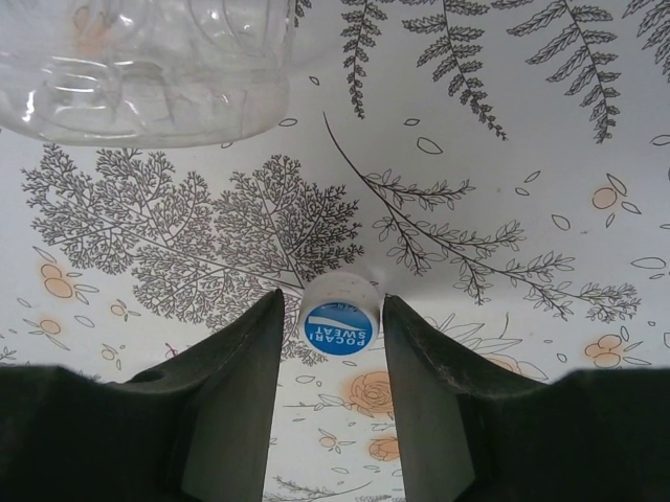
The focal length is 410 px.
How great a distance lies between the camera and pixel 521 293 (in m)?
0.15

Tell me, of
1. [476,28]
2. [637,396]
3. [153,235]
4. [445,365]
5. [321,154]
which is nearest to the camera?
[637,396]

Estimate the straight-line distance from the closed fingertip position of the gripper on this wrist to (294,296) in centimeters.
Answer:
1.7

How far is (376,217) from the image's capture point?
0.14 metres

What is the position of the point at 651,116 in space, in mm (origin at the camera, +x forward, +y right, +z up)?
(117, 90, 38)

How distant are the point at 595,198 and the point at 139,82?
0.15m

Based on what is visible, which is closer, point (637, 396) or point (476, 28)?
point (637, 396)

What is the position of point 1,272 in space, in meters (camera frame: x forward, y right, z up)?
(0.165, -0.135, -0.009)

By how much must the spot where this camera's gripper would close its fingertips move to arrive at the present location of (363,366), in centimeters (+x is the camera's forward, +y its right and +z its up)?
(2.4, 1.3, -3.0)

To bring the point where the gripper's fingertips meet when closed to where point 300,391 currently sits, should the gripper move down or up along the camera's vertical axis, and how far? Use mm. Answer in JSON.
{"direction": "down", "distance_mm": 45}

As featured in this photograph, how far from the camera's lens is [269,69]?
11.9cm

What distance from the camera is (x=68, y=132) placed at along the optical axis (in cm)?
13.3

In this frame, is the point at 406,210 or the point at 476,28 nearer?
the point at 476,28

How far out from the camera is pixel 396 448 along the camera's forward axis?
19.9 cm

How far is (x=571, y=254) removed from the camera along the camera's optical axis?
0.14m

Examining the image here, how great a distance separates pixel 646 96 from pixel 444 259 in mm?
74

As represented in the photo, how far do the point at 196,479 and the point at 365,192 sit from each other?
0.311ft

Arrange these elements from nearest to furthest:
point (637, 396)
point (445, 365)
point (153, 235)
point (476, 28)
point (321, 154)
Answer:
1. point (637, 396)
2. point (445, 365)
3. point (476, 28)
4. point (321, 154)
5. point (153, 235)

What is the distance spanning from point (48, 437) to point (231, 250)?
119 mm

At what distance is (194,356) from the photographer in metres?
0.09

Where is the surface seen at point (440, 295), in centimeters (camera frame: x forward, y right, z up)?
(15.3, 3.8, -1.7)

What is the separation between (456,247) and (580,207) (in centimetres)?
4.1

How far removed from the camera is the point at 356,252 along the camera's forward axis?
147mm

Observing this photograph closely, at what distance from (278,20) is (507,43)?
0.06 metres

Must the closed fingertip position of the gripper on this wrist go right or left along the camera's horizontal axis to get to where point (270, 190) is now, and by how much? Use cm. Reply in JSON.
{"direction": "left", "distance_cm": 2.0}

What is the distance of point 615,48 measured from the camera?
0.11 metres

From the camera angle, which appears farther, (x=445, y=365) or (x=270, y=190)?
(x=270, y=190)
